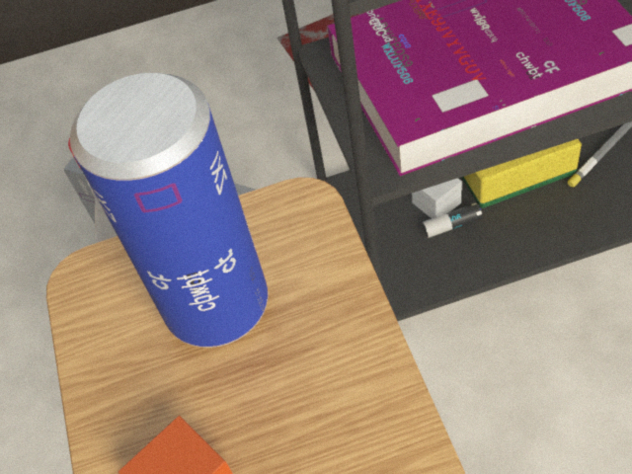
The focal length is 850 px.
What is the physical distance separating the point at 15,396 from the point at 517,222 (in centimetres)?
44.6

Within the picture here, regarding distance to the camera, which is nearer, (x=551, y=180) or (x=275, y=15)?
(x=551, y=180)

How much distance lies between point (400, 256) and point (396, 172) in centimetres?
16.6

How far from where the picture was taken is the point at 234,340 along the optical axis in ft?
1.316

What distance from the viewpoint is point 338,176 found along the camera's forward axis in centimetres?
78.4

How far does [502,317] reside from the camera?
2.252ft

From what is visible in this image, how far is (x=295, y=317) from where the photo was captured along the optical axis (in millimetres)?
410

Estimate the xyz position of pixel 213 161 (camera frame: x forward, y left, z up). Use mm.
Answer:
(321, 39, 29)

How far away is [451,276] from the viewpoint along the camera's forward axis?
70.5 cm

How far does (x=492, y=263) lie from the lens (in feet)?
2.322

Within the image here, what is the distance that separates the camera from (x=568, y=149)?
0.719 meters

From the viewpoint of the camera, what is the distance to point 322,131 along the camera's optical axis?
830mm

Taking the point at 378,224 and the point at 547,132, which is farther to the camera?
the point at 378,224

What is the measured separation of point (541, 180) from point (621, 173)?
7.2 centimetres

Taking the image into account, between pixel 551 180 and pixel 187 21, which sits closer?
pixel 551 180

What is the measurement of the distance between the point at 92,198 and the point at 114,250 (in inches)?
12.24

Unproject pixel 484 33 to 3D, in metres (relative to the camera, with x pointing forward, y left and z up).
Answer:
(0.594, -0.118, 0.142)
